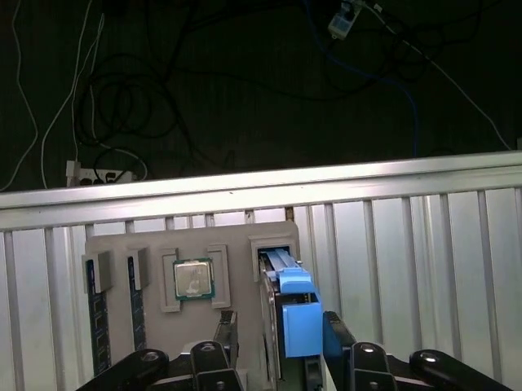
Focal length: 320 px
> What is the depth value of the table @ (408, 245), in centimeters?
roughly 32.8 centimeters
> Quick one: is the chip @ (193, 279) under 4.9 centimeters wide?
yes
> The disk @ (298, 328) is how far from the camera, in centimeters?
roughly 16.3 centimeters
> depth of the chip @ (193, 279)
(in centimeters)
roughly 30.0 centimeters
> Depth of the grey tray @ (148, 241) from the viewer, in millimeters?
roughly 312 millimeters
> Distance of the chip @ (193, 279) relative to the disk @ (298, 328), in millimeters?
roughly 160 millimeters
